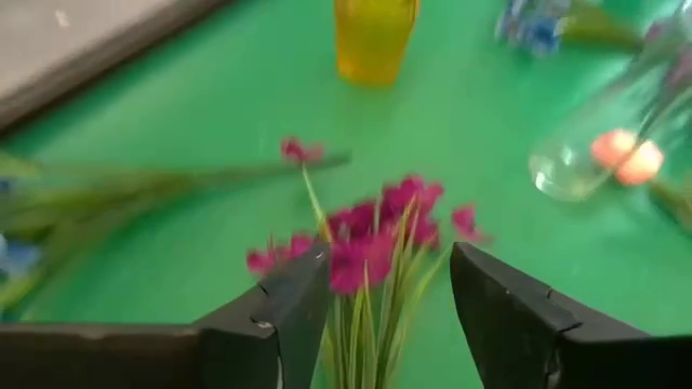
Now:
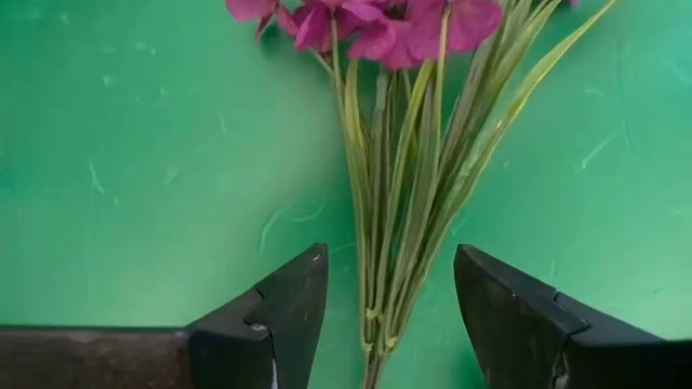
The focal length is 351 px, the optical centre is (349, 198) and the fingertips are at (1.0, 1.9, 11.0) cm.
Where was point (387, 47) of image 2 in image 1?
[338, 279]
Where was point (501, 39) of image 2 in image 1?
[399, 273]
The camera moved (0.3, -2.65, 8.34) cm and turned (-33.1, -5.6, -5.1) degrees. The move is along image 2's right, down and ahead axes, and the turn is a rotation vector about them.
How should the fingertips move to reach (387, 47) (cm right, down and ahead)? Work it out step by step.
Same point in image 1: (338, 279)
Lens distortion: small, but there's too little parallax to triangulate reliably
Estimated depth ≈ 12.6 cm
Right of the camera = (x − centre x) × depth ÷ focal length = (387 − 349) × 12.6 ÷ 351 = 1.4 cm
Down from the camera = (y − centre y) × depth ÷ focal length = (47 − 198) × 12.6 ÷ 351 = -5.4 cm
Offset = (right, down, depth) − fingertips = (1.4, -5.4, 12.6) − (1.0, 1.9, 11.0) = (0.4, -7.3, 1.6) cm
Would closing now pinch that exact spot? no
